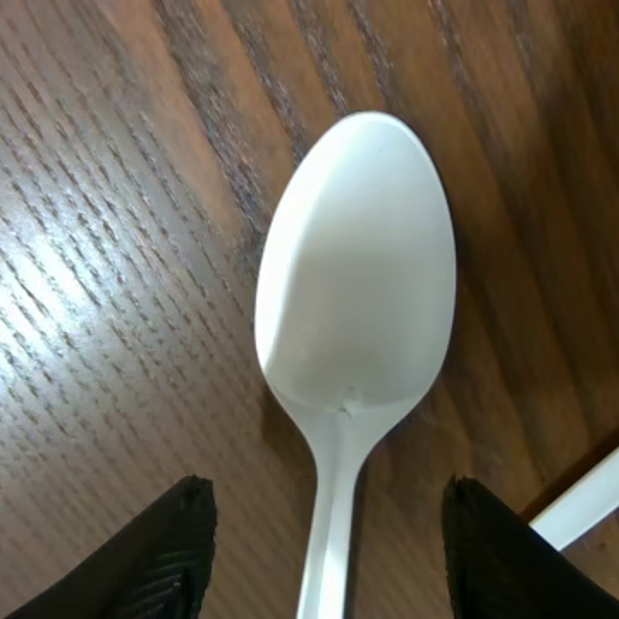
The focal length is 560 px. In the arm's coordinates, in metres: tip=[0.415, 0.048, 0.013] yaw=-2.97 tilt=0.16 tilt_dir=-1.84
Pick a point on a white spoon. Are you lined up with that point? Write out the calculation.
White spoon: pixel (358, 260)
Going straight down, the gripper lands at: (309, 433)
Offset right in the picture ≈ 0.009 m
Offset up in the picture ≈ 0.038 m
Picture right, in the arm's axes = (cos(yaw), sin(yaw)) = (cos(-2.97), sin(-2.97)) = (-0.985, -0.171)
Picture up, in the arm's axes = (-sin(yaw), cos(yaw)) = (0.171, -0.985)
Move = offset right × picture right + offset up × picture up = 0.009 × (-0.985, -0.171) + 0.038 × (0.171, -0.985) = (-0.002, -0.039) m
Target = tip + move = (0.415, 0.048) + (-0.002, -0.039) = (0.413, 0.009) m
Length of the move = √((-0.002)² + (-0.039)²) = 0.039 m
Lined up (within 0.02 m)? 0.039 ≥ 0.02, so no
